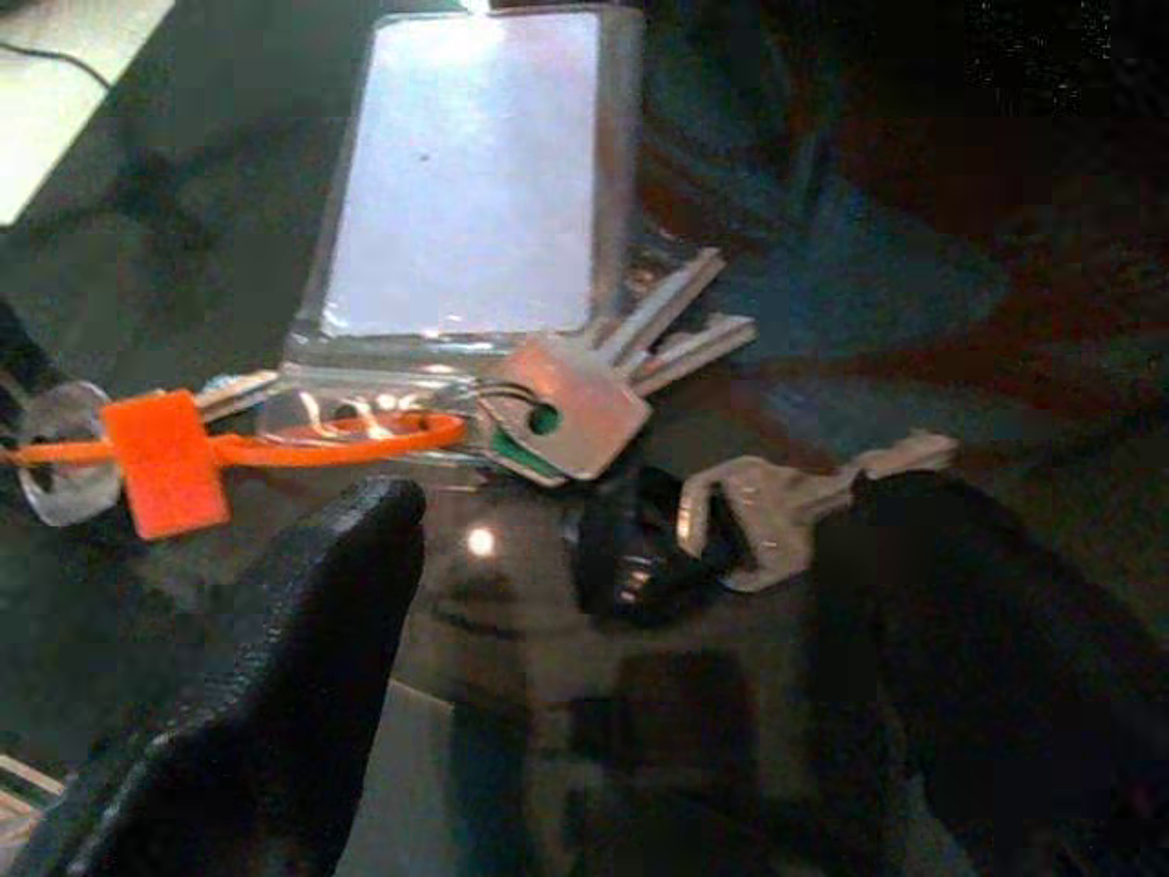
1. Reading the picture like a line of English text, which of the silver key at column 581, row 379 or the orange tag at column 156, row 433 would you reach first?
the orange tag
2. If things can only be pushed rightward in the camera's view, which of the silver key at column 581, row 379 or the orange tag at column 156, row 433 should be pushed to widen the gap between them?
the silver key
